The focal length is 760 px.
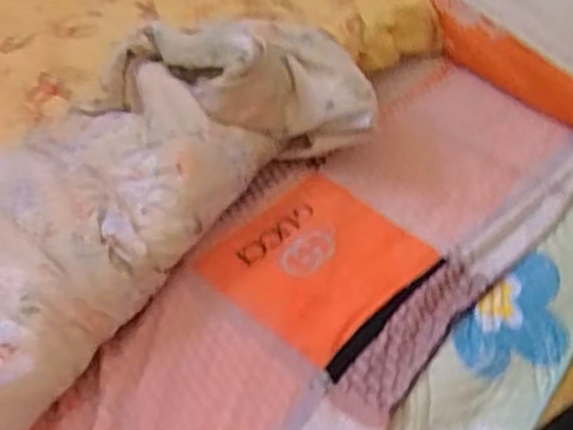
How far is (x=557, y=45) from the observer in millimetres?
1184

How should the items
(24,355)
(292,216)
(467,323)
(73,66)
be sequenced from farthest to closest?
(73,66) → (292,216) → (467,323) → (24,355)

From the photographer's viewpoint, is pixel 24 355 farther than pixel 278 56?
No

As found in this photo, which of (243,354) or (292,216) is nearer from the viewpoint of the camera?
(243,354)

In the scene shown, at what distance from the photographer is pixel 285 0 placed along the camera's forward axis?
132.1cm

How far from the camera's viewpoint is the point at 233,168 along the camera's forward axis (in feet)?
3.368

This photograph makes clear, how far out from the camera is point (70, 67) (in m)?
1.194

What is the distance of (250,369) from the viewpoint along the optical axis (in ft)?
2.950

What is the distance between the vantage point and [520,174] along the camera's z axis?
3.560 ft

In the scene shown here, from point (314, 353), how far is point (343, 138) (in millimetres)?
312

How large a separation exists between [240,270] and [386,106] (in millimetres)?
367

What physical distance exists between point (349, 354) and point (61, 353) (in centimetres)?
32.0

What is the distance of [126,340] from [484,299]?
441mm

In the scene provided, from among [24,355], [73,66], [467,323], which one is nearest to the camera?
[24,355]

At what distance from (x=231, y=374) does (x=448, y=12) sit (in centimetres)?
66.8

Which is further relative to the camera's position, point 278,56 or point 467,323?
point 278,56

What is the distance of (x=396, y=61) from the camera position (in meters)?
1.197

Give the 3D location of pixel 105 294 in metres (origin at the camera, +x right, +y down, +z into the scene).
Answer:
(-0.200, 0.088, 0.886)

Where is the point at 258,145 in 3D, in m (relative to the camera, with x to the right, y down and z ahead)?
(-0.037, -0.099, 1.088)

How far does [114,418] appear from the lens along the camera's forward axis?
2.812ft

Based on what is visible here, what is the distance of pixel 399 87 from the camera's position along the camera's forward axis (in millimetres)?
1210

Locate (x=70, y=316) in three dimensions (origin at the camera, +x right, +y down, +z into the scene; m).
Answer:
(-0.232, 0.109, 0.867)

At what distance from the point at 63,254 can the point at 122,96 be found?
0.291m
